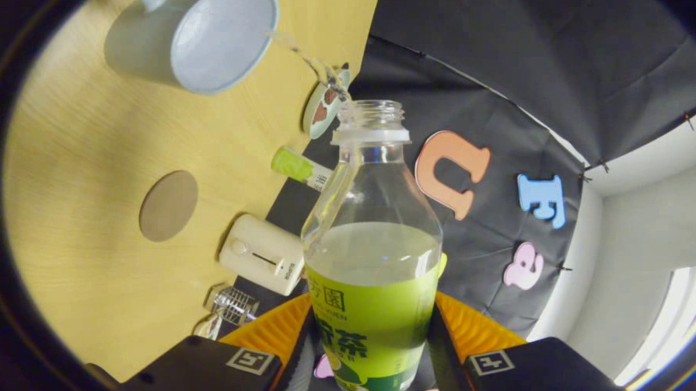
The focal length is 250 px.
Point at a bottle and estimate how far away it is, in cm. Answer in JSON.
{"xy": [371, 235], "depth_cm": 9.1}
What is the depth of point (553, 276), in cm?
96.3
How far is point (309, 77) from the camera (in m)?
0.525
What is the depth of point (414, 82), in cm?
83.3
